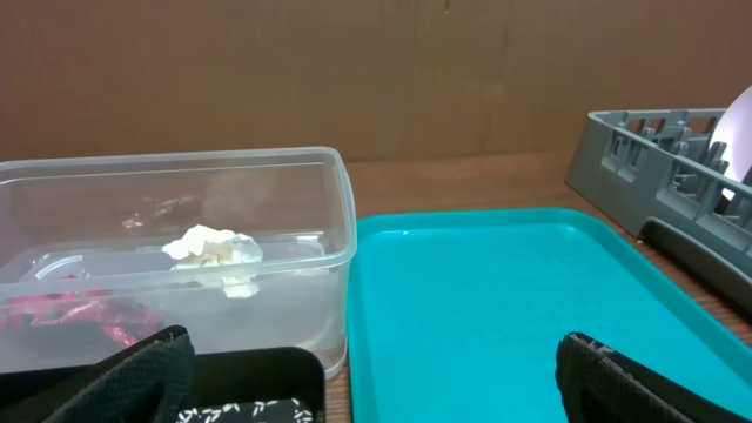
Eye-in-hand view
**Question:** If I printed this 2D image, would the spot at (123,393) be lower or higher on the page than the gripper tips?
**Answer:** Lower

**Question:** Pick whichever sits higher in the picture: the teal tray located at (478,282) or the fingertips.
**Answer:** The teal tray located at (478,282)

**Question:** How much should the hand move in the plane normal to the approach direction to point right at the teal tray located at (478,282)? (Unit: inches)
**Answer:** Right 3.8 inches, down 5.9 inches

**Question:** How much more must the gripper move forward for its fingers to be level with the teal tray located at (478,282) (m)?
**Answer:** 0.230 meters

